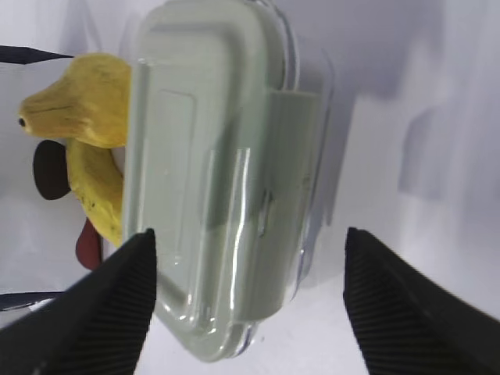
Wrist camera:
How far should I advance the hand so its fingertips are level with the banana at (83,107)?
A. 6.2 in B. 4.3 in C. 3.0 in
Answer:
A. 6.2 in
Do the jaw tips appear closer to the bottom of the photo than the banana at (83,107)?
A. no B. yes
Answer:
B. yes
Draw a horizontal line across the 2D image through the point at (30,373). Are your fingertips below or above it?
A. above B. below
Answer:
A. above
